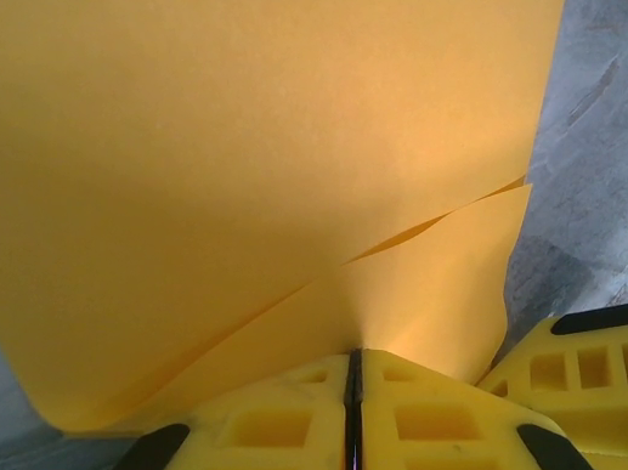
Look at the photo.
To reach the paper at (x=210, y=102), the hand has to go left.
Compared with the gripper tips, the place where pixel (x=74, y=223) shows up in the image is higher.
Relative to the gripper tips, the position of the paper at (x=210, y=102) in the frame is higher.
